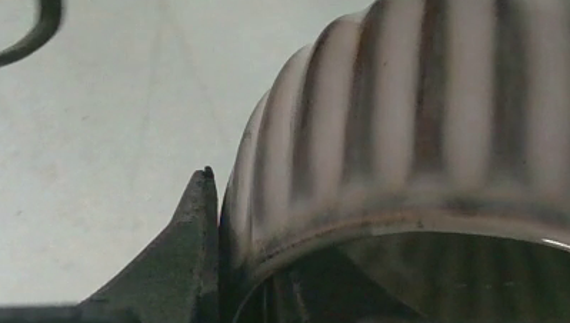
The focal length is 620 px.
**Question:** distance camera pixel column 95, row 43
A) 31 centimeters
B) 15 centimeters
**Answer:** A) 31 centimeters

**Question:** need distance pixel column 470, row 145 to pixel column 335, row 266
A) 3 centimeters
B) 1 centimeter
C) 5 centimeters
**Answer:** A) 3 centimeters

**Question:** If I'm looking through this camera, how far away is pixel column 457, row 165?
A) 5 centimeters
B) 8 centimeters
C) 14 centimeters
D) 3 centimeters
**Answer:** B) 8 centimeters

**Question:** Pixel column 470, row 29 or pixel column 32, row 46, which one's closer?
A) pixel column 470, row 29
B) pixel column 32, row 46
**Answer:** A) pixel column 470, row 29

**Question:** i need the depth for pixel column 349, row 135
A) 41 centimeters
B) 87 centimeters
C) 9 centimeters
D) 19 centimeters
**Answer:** C) 9 centimeters

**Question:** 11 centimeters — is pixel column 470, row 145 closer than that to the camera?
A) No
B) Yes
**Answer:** B) Yes

